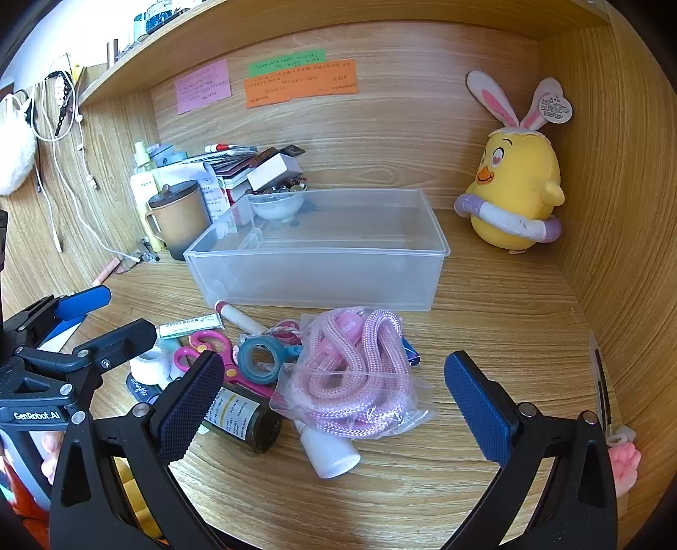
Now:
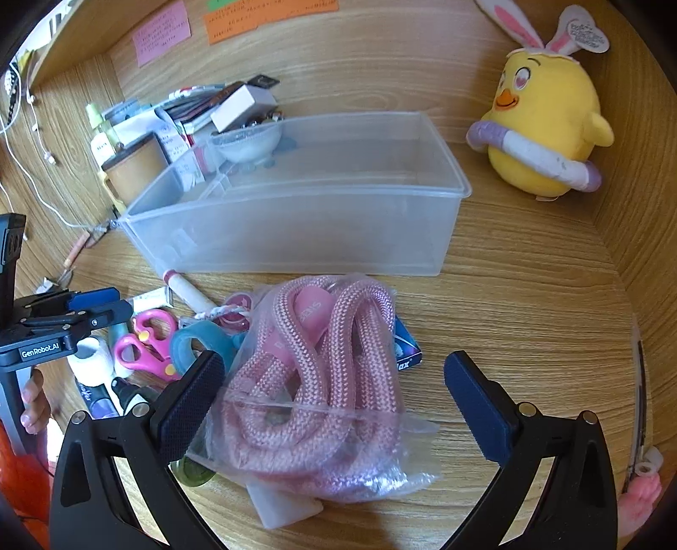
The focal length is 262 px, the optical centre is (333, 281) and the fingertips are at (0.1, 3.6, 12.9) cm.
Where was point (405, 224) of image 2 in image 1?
[403, 276]
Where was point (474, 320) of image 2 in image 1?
[455, 339]
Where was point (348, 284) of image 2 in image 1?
[372, 311]
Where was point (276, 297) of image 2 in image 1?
[325, 318]
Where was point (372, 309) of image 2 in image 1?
[389, 327]
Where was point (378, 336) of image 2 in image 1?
[395, 342]
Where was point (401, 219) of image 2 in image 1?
[401, 272]
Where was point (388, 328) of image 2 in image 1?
[400, 339]
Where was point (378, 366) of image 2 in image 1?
[396, 358]
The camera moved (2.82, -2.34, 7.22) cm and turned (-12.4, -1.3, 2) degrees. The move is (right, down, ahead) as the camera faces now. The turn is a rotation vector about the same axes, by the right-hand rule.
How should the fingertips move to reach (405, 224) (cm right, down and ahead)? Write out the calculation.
Match in image 1: (403, 276)
Lens distortion: too large to triangulate
Depth ≈ 14.3 cm
Right of the camera ≈ 4.1 cm
Down from the camera ≈ -3.2 cm
From the fingertips = (right, down, depth) - fingertips = (4.1, -3.2, 14.3) - (0.1, 3.6, 12.9) = (4.0, -6.8, 1.4) cm
Between the fingers? no
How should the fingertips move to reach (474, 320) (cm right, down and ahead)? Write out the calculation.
Match in image 1: (455, 339)
Lens distortion: too large to triangulate
Depth ≈ 15.0 cm
Right of the camera ≈ 9.1 cm
Down from the camera ≈ 2.5 cm
From the fingertips = (right, down, depth) - fingertips = (9.1, 2.5, 15.0) - (0.1, 3.6, 12.9) = (9.0, -1.1, 2.1) cm
Between the fingers? no
